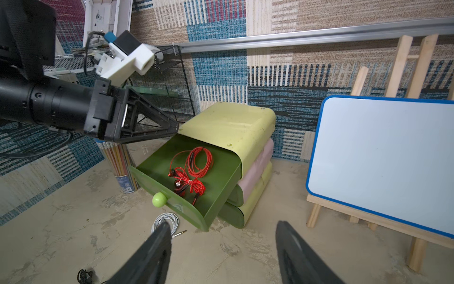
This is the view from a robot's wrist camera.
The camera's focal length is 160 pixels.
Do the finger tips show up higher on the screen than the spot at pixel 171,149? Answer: No.
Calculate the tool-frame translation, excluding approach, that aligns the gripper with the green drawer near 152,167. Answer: Left by 6.5 in, down by 4.9 in.
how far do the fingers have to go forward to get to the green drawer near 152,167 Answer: 9.2 in.
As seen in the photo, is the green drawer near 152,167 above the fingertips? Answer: Yes.
